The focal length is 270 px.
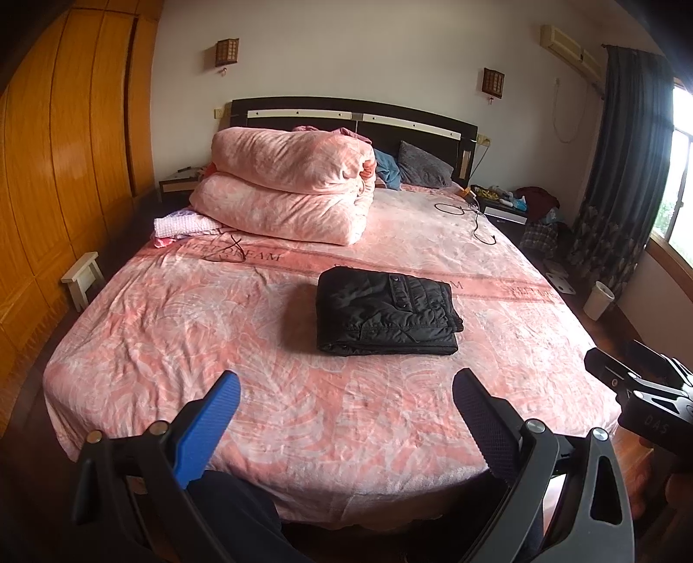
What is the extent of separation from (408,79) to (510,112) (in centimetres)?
93.2

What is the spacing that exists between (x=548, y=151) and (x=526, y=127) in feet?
1.155

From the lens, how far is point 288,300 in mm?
653

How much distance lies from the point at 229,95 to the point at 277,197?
60.22 inches

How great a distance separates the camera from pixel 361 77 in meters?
1.480

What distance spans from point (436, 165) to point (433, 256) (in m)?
1.155

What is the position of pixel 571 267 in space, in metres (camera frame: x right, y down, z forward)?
(2.351, -0.284, 2.036)

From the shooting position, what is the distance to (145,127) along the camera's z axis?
1445 millimetres

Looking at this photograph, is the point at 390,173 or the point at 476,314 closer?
the point at 476,314

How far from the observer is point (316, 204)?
2.785 ft

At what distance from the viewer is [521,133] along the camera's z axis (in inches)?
64.73

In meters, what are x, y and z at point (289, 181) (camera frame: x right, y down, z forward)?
(-0.185, -0.373, 0.812)

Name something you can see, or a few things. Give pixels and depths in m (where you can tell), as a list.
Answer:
- folded pink comforter (290, 186): 0.820 m
- pink bedspread (195, 346): 0.498 m
- black pants (385, 312): 0.542 m
- headboard (355, 115): 1.634 m
- black cable (476, 221)

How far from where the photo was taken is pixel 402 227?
1.103 metres

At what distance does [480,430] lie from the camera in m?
0.087

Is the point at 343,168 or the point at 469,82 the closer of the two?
the point at 343,168

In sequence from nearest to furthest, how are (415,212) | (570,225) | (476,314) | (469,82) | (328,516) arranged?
1. (328,516)
2. (476,314)
3. (415,212)
4. (469,82)
5. (570,225)

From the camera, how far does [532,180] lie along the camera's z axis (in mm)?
1890
